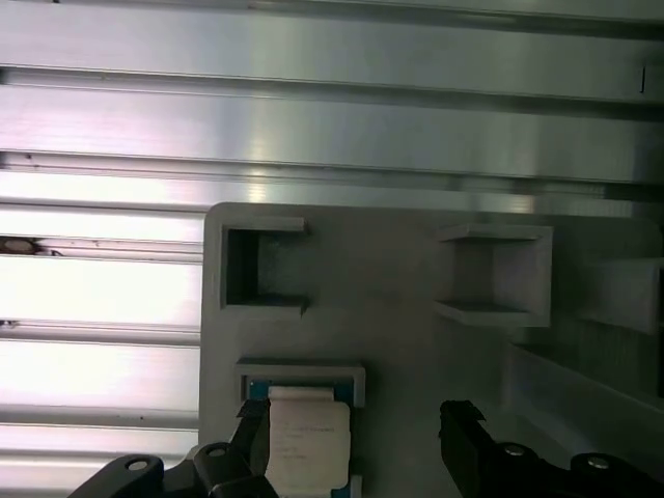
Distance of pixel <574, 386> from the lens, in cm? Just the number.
14.3
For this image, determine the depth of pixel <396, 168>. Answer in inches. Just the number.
7.7
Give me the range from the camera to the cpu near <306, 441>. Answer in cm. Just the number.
17.5
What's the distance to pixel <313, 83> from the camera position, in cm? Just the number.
19.5
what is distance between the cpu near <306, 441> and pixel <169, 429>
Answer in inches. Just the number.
2.8
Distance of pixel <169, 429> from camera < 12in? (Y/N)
Y.
